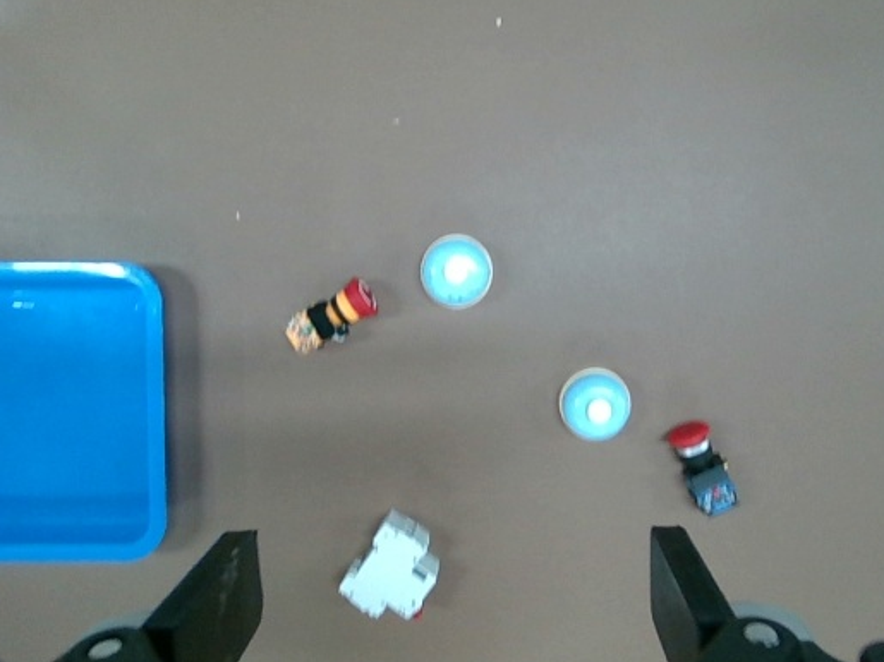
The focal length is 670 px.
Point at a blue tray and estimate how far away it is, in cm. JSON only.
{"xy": [54, 343], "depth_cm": 60.6}
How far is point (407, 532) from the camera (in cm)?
58.7
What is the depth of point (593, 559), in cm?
61.3
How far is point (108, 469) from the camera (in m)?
0.613
